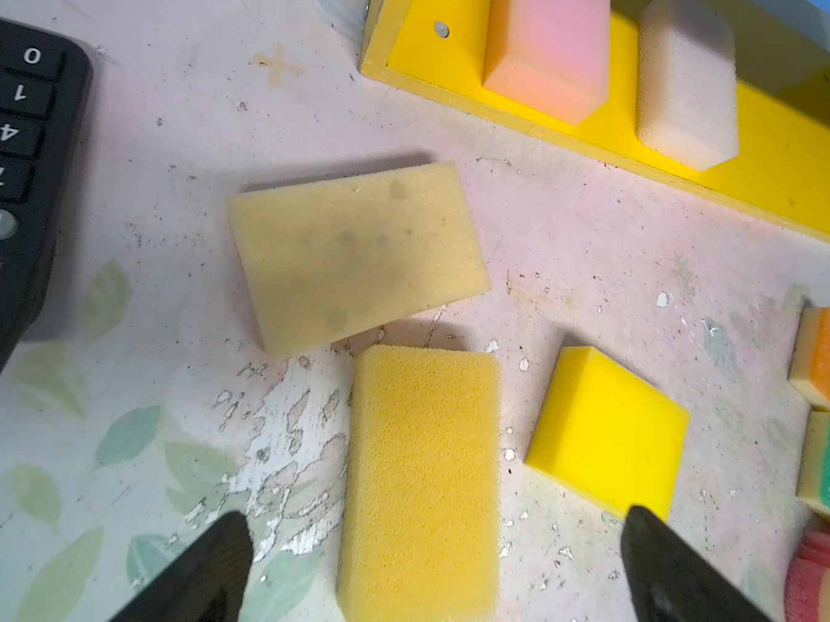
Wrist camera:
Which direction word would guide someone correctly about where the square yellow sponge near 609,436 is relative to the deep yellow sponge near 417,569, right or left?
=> right
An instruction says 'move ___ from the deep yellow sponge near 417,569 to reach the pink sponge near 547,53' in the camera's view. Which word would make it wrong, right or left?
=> left
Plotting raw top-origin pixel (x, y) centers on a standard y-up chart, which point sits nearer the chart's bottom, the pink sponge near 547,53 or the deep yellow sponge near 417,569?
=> the pink sponge
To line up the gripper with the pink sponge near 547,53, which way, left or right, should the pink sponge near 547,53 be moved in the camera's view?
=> left
